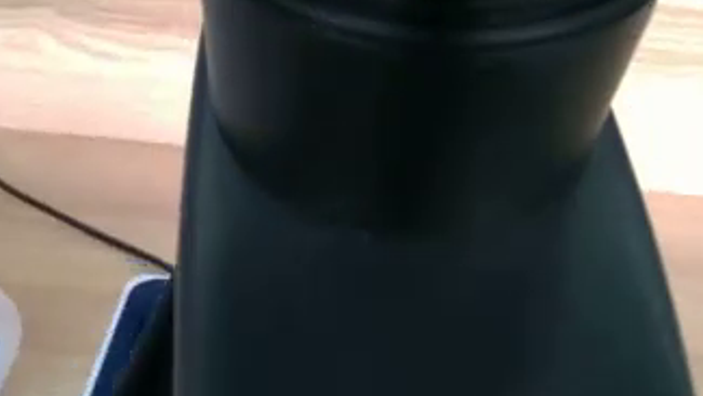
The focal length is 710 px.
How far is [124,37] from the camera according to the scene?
54.0 cm

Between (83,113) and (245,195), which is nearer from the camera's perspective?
(245,195)

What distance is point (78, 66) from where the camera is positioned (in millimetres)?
552

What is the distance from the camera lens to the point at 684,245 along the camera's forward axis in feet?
1.678

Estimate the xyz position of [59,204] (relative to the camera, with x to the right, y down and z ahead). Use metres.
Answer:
(-0.202, 0.005, 0.476)

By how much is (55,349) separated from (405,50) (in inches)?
13.28

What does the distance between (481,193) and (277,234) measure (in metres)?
0.017

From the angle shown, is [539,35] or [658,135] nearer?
[539,35]

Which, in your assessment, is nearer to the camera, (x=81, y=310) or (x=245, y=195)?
(x=245, y=195)

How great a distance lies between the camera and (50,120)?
0.574m

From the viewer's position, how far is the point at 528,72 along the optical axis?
5.2 centimetres

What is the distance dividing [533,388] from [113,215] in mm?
451

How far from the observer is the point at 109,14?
531 mm

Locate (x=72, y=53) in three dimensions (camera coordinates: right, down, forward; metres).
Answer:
(-0.217, -0.112, 0.547)

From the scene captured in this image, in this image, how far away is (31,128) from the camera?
1.901 feet

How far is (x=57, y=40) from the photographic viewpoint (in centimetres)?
54.3

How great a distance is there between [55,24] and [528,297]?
0.553 meters
